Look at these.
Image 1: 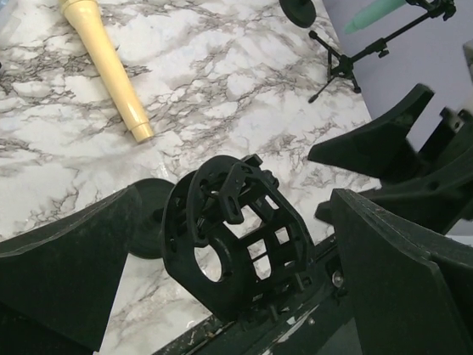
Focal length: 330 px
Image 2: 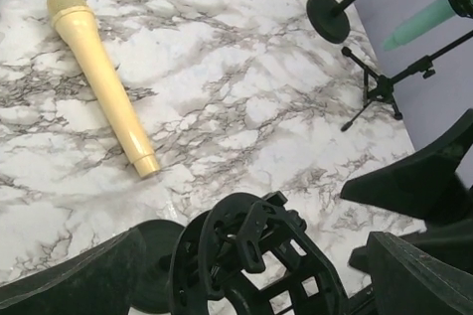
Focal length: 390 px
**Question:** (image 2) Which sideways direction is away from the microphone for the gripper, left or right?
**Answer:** right

